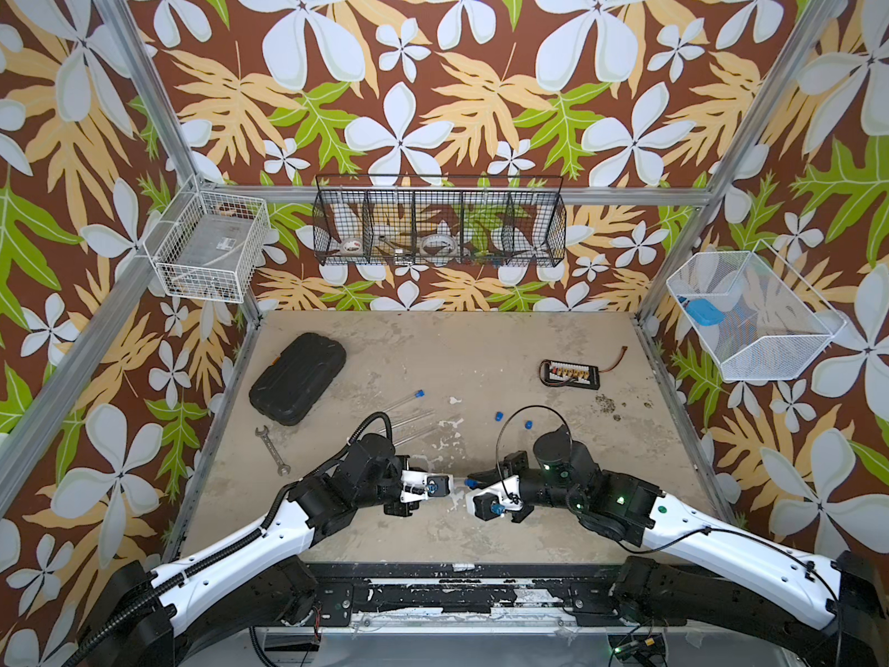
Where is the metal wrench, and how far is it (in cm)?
(283, 469), 92.0 cm
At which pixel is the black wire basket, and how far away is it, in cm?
(479, 221), 100.4 cm
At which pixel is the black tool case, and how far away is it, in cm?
(298, 378), 100.5 cm
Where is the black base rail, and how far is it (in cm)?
(552, 595), 76.8 cm
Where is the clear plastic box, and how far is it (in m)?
(218, 242), 0.875 m
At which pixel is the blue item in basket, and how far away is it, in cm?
(706, 314), 86.8 cm
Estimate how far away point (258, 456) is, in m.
0.957
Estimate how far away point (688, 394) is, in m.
1.076
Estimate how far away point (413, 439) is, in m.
0.968
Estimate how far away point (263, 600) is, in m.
0.589
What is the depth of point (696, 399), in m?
1.038
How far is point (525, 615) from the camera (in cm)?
75.0
